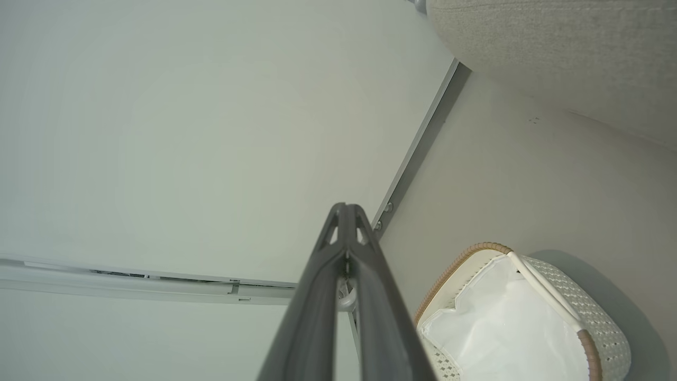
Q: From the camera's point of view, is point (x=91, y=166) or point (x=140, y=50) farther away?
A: point (x=91, y=166)
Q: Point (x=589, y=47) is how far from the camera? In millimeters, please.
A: 185 mm
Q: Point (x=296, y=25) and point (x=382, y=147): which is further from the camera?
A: point (x=382, y=147)
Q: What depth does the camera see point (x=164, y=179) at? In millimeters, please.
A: 724 mm
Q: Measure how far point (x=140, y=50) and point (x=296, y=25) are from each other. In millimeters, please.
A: 346 mm
